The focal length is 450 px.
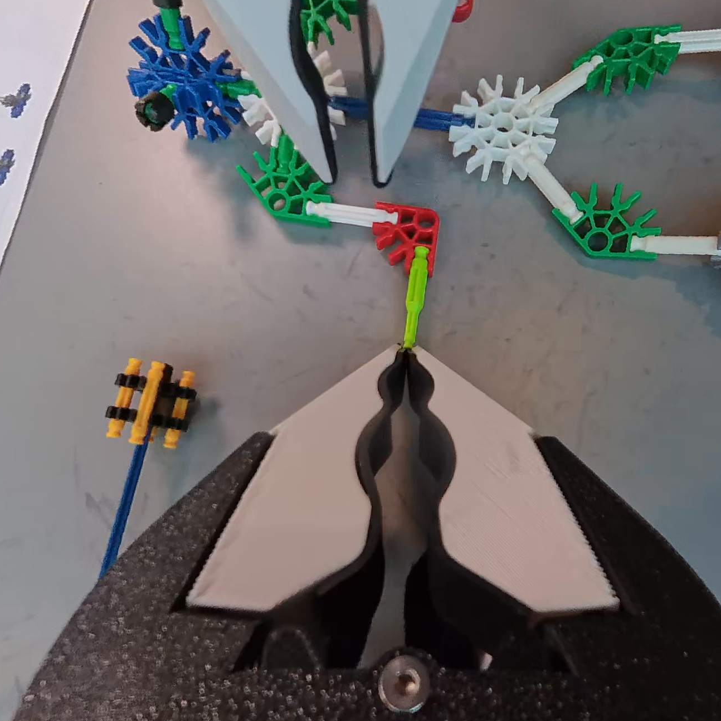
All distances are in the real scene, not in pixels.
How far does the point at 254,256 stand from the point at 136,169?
0.206 ft

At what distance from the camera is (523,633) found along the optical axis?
0.06 meters

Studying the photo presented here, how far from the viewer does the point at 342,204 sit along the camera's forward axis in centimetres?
16.9

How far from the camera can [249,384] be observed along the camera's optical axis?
0.16 metres

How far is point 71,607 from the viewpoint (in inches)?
5.94

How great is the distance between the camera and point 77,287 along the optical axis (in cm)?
18.5

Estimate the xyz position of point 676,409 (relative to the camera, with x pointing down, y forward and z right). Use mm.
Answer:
(16, 135, 105)

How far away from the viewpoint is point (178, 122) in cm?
18.8

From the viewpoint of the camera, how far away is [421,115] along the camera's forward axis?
0.553 ft

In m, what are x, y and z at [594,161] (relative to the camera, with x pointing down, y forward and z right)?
(-0.074, 0.165, 0.089)

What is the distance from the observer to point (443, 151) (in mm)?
176

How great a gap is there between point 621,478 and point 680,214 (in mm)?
98

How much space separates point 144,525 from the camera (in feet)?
0.51

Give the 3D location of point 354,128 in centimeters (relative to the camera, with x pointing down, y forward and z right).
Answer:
(-8.9, 18.5, 0.0)
